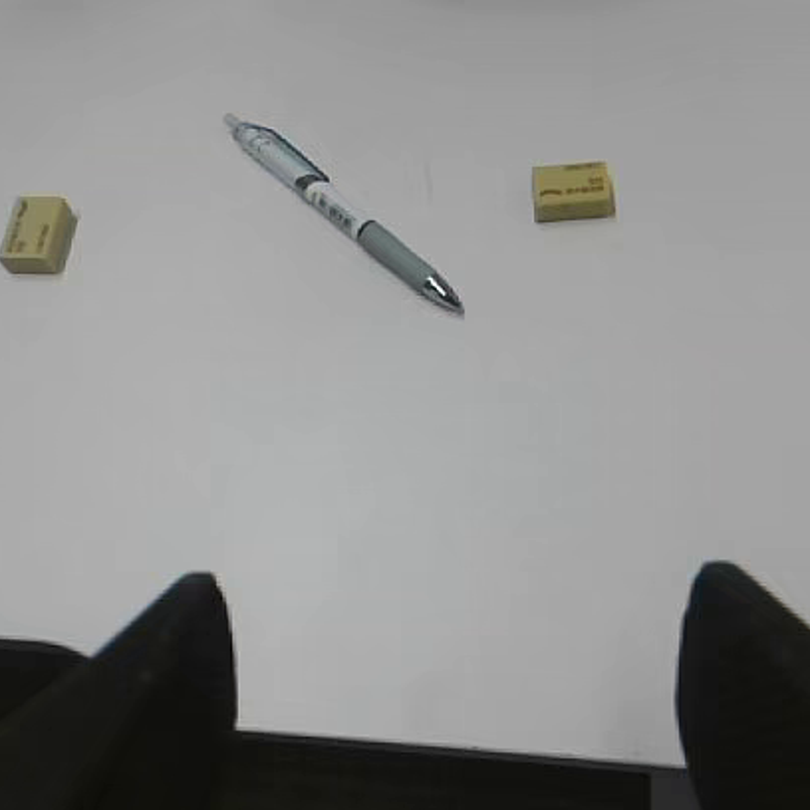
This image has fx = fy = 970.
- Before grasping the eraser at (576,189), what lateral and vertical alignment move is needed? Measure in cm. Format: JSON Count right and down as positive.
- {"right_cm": 5.5, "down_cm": 0.0}
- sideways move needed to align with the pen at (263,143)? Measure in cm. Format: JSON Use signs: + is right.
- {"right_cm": -7.9}
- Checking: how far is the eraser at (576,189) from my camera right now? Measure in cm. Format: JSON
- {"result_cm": 40.5}
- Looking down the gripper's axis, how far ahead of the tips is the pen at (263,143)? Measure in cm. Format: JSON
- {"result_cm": 34.6}
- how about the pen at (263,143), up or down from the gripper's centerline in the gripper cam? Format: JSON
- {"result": "up"}
